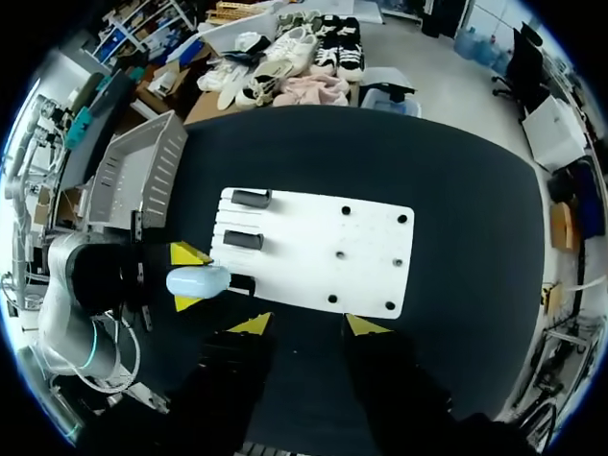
So is point (151, 210) further from the camera than 20 cm, would you say? yes
how far is it point (151, 210) to point (184, 359) Roughly 29.8 cm.
point (472, 170) or point (155, 115) nearer to camera Point (472, 170) is closest.
Identify the one closer to the camera: point (192, 90) or point (355, 303). Point (355, 303) is closer.
Length of the straight line joining point (192, 90) and point (355, 303)? The distance is about 186.3 cm.
